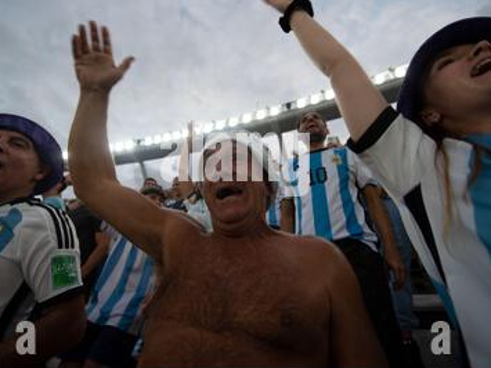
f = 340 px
> how wide would u say the man wearing cap at <224, 263> is
(A) 51 mm
(B) 222 mm
(C) 106 mm
(D) 465 mm
D
> Estimate the spectator in background at <345, 222>'s real width, not how big it looks in the image.
(A) 417 mm
(B) 1631 mm
(C) 824 mm
(D) 3226 mm
A
> the blue cap at <29, 132> vs the spectator in background at <345, 222>, which is further away
(A) the blue cap
(B) the spectator in background
B
> At what distance from the camera does the man wearing cap at <224, 263> appear?
(A) 360 mm
(B) 769 mm
(C) 169 mm
B
